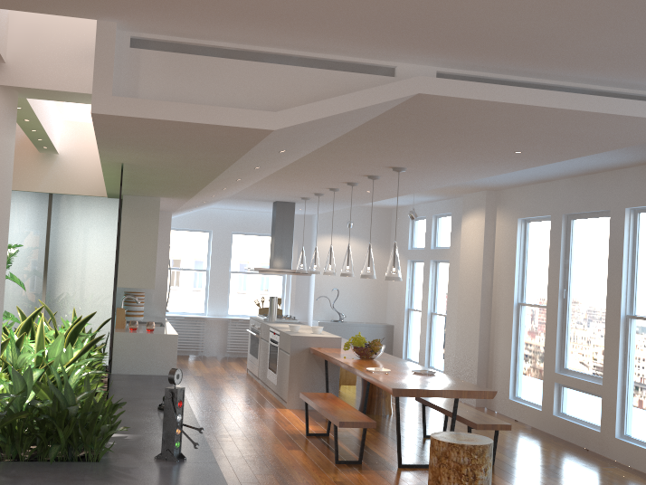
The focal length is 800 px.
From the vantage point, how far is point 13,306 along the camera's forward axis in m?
8.76

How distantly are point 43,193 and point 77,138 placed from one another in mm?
714

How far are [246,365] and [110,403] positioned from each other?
25.0 feet

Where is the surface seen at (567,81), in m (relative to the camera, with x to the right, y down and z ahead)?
(1.34, -0.88, 4.47)

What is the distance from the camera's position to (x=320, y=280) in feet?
44.8

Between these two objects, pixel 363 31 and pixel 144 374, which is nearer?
pixel 363 31

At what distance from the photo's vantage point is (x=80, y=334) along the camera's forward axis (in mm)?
7286

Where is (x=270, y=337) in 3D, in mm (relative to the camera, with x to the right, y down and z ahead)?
(-666, 1206, 10220)

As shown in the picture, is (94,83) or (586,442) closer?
(94,83)

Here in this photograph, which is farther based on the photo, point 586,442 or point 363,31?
point 586,442

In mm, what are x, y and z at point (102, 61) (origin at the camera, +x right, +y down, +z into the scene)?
(-1034, -847, 3724)

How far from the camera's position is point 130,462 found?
15.7 ft

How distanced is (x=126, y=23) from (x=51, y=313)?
17.5ft

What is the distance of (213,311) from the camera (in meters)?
13.7

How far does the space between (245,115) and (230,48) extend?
0.40 metres

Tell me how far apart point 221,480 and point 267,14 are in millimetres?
2591

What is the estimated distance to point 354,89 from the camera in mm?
4168

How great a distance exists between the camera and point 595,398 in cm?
799

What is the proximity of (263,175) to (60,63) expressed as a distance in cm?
327

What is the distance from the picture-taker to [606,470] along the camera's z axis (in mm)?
7063

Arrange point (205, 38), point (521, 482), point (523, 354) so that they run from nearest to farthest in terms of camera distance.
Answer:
point (205, 38), point (521, 482), point (523, 354)

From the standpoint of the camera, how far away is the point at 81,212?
29.4 feet

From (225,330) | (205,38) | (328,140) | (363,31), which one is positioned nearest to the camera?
(363,31)
